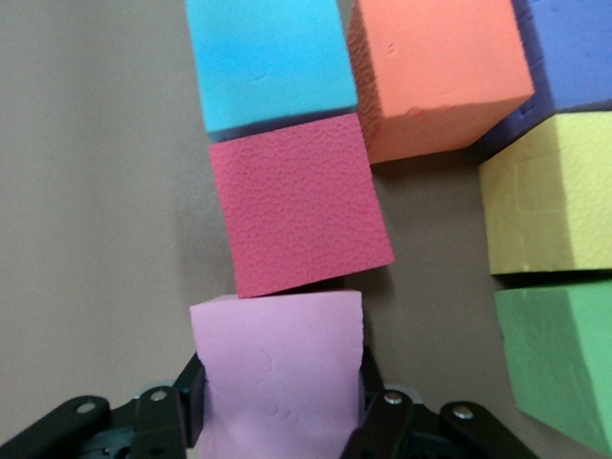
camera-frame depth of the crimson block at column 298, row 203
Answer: Approx. 13.9 cm.
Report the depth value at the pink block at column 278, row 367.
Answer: Approx. 13.0 cm.
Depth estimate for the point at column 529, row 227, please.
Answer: Approx. 16.0 cm.
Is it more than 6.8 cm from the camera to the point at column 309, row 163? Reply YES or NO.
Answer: YES.
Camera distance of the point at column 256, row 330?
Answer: Approx. 13.2 cm.
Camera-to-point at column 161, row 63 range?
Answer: Approx. 21.0 cm.
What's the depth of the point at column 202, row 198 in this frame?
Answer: Approx. 20.0 cm.
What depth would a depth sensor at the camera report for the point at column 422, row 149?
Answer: Approx. 19.3 cm.
